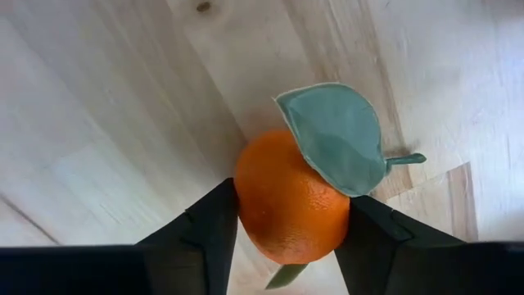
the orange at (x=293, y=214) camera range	3.1 in.
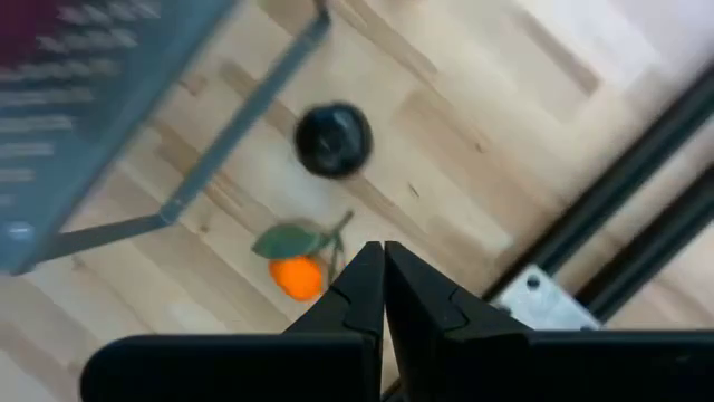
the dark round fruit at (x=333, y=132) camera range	9.6 in.
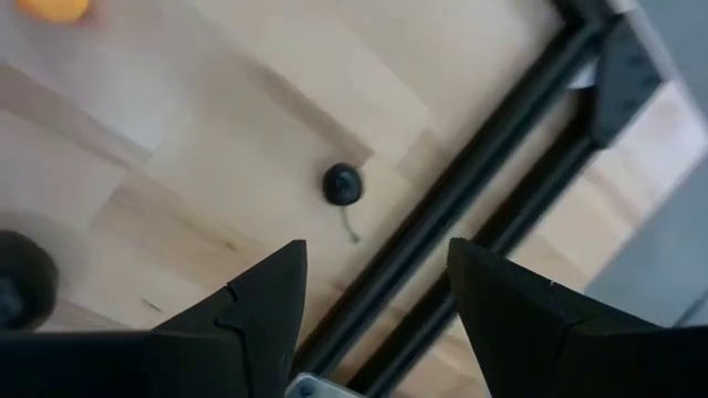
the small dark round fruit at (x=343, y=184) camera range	8.2 in.
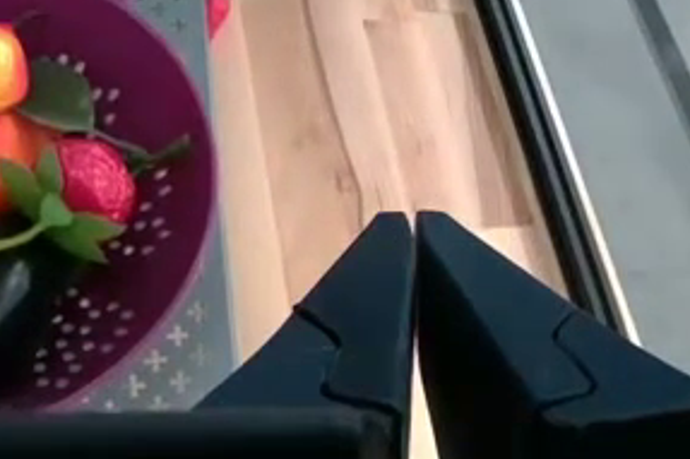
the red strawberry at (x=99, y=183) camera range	8.8 in.
